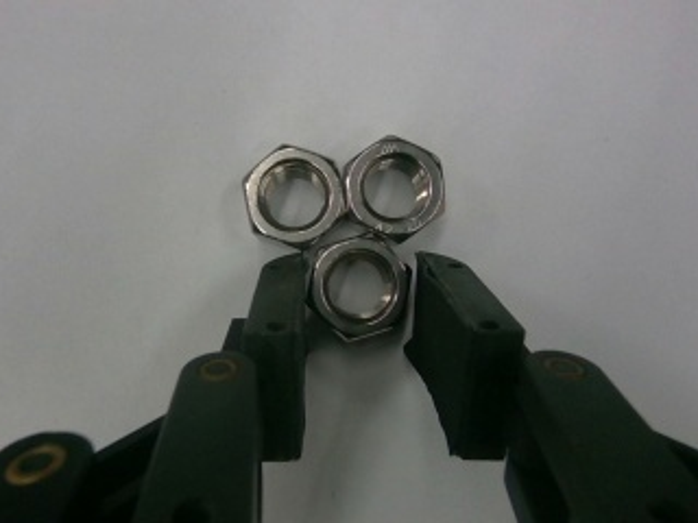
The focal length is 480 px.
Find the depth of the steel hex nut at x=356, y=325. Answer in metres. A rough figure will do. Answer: I'd say 0.09 metres.
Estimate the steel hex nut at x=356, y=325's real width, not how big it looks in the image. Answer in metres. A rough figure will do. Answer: About 0.02 metres.
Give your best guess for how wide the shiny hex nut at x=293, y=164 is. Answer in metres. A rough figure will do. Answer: 0.02 metres, roughly.
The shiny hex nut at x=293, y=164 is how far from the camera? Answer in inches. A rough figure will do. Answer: 4 inches or so.
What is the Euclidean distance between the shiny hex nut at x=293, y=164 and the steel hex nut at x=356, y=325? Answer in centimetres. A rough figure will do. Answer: Roughly 4 centimetres in a straight line.
